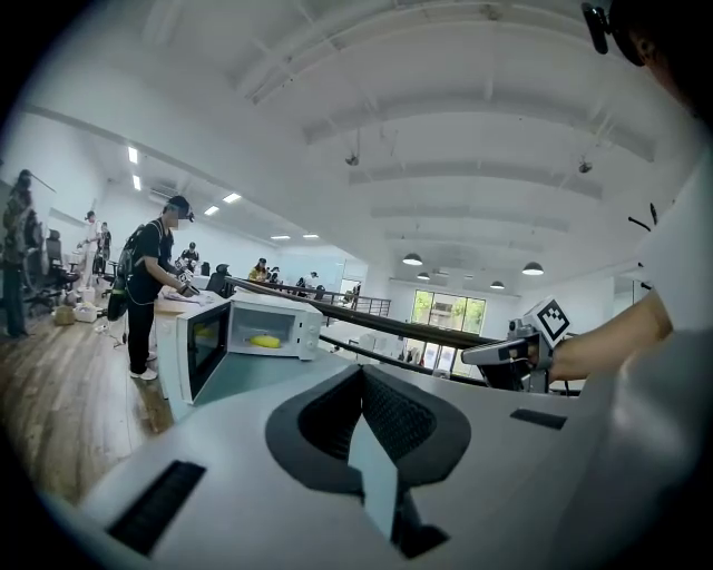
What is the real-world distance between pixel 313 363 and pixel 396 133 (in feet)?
11.12

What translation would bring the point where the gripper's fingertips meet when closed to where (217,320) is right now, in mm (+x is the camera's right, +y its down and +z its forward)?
(-513, 74, 390)

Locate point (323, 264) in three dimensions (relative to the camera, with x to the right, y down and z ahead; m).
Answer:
(-1.117, -0.684, 5.452)

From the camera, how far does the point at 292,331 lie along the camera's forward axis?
0.76 metres

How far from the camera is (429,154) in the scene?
2.51m

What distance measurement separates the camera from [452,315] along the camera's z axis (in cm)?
549.9

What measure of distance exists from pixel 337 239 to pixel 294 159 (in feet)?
6.66

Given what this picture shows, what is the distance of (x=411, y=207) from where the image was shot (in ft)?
13.57

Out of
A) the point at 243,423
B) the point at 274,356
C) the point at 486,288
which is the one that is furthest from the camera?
the point at 486,288

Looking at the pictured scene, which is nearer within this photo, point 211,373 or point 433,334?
point 211,373

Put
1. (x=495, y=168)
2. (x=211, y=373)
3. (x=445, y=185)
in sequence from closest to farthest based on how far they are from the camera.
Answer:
(x=211, y=373) < (x=495, y=168) < (x=445, y=185)

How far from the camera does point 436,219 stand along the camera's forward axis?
13.906 feet

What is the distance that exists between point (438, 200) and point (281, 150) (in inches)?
138.68

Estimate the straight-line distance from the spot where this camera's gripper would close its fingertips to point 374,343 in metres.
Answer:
7.58

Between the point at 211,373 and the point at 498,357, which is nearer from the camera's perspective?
the point at 498,357

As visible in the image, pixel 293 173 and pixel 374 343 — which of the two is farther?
pixel 374 343

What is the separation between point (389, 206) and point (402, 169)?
4.185 feet

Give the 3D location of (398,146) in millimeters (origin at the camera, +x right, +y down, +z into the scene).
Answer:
(739, -2525, 2501)

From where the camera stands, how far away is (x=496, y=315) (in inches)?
200.38

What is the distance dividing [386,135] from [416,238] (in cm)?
323.5

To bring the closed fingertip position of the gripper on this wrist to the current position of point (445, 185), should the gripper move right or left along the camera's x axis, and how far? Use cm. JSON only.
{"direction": "right", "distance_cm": 189.6}

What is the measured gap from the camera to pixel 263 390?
18.84 inches

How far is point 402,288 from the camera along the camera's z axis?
6.07 metres

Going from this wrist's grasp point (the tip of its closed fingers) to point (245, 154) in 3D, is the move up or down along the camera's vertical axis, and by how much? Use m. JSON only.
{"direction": "up", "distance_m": 1.823}

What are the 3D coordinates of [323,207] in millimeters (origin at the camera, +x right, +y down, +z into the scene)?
(-715, -1640, 3330)

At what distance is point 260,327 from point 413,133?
340.3 cm

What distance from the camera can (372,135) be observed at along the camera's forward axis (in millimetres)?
2332
